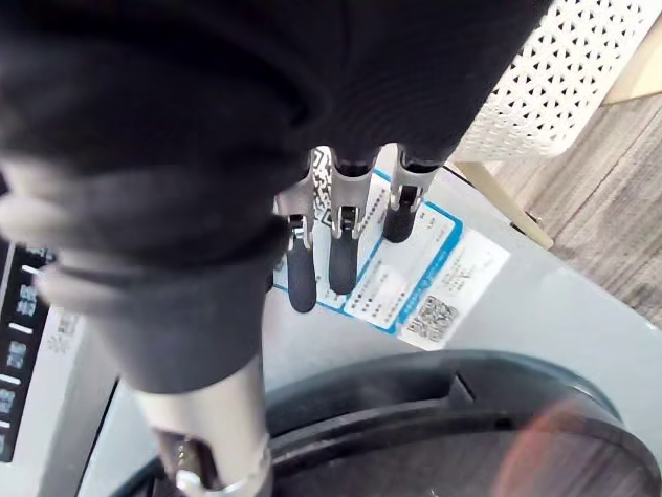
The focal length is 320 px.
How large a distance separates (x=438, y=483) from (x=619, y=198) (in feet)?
2.299

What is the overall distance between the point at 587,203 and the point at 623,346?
0.573m

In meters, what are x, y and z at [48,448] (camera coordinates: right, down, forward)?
(-0.132, 0.093, 0.138)

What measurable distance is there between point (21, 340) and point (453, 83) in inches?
6.61

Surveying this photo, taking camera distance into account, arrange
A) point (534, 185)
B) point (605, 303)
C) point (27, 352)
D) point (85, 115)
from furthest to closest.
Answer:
point (534, 185) > point (605, 303) > point (27, 352) > point (85, 115)

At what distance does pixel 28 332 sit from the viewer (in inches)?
4.58

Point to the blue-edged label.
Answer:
(416, 281)

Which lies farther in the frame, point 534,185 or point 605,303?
point 534,185

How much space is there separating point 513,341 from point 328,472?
0.128 metres

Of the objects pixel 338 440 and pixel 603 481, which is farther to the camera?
pixel 603 481

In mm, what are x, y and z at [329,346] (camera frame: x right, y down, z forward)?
(-1, 50, 159)

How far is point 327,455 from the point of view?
0.149m

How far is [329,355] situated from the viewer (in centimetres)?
16.1

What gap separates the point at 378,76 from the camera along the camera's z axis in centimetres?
5.6

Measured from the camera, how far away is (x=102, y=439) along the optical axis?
0.478 ft

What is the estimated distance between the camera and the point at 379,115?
0.065 meters

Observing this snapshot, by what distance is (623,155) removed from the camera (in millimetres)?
631

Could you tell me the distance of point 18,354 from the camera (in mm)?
118
